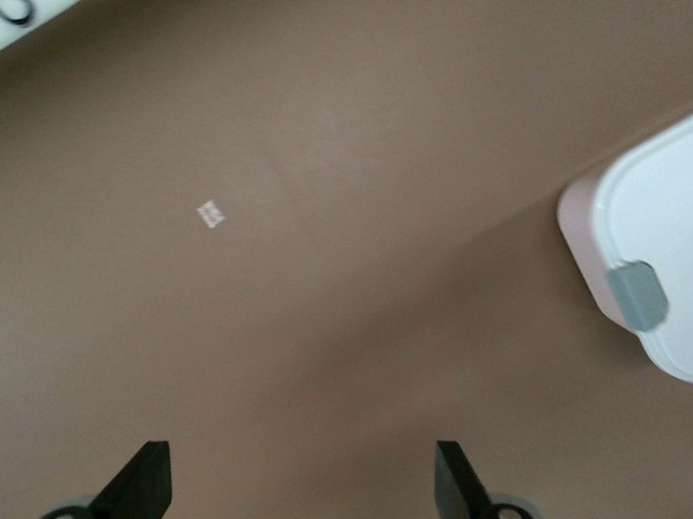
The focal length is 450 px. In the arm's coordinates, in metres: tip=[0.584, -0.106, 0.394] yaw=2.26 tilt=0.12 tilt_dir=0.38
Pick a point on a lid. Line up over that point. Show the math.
Lid: at (646, 205)
Spot straight below the gripper: (336, 264)
Offset right in the picture ≈ 0.285 m
Offset up in the picture ≈ 0.075 m
Picture right, in the arm's axes = (cos(yaw), sin(yaw)) = (cos(2.26), sin(2.26)) = (-0.636, 0.772)
Picture up, in the arm's axes = (-sin(yaw), cos(yaw)) = (-0.772, -0.636)
Move = offset right · picture right + offset up · picture up = 0.285 · (-0.636, 0.772) + 0.075 · (-0.772, -0.636) = (-0.239, 0.172) m
Target = tip + move = (0.584, -0.106) + (-0.239, 0.172) = (0.345, 0.066) m
Length of the move = √((-0.239)² + 0.172²) = 0.294 m
Already lined up (within 0.02 m)? 0.294 ≥ 0.02, so no
